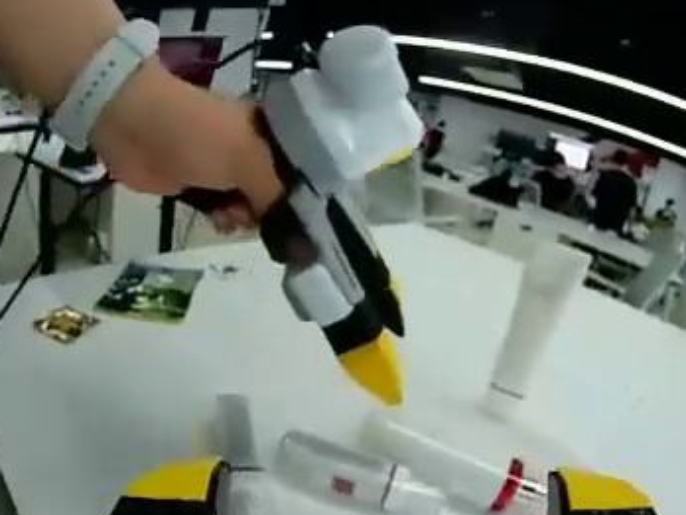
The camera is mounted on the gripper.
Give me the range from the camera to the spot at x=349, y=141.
7.6 inches
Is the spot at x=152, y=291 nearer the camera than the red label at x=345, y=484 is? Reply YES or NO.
NO
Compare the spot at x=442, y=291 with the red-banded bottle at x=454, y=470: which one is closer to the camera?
the red-banded bottle at x=454, y=470
